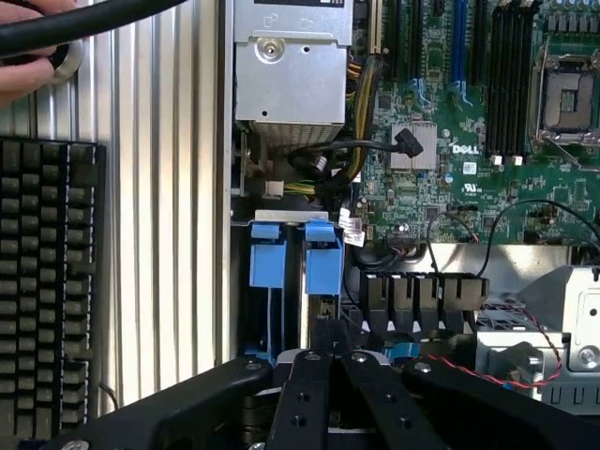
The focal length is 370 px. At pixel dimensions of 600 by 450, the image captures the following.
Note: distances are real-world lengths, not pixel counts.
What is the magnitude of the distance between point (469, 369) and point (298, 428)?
269 mm

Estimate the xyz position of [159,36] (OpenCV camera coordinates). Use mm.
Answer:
(-140, -193, 365)

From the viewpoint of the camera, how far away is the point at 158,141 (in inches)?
14.69

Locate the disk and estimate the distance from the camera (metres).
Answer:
(323, 267), 0.227 metres

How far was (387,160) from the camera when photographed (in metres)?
0.360

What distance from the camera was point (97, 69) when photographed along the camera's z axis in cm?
36.5

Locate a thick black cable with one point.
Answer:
(94,22)

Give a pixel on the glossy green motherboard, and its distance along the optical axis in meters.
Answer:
(469, 159), 0.365 meters

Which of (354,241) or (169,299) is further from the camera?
(169,299)

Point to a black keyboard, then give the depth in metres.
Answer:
(47, 281), 0.346 metres

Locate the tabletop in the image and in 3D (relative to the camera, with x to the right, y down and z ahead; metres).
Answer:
[159,187], at (-0.144, -0.042, 0.378)

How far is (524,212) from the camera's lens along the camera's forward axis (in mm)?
371

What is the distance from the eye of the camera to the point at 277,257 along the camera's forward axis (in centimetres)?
22.7

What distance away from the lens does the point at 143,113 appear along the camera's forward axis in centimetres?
37.1

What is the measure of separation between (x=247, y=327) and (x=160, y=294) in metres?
0.159

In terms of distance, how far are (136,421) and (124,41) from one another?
39.1cm

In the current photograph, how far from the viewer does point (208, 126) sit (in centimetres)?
37.1

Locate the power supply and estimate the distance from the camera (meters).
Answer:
(291, 84), 0.208 meters

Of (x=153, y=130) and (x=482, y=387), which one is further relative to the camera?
(x=153, y=130)

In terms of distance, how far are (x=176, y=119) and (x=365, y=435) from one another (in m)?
0.359

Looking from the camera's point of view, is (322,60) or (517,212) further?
(517,212)

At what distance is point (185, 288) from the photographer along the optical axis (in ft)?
1.266

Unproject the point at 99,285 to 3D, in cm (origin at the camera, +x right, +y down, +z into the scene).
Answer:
(-20.5, 5.8, 37.6)
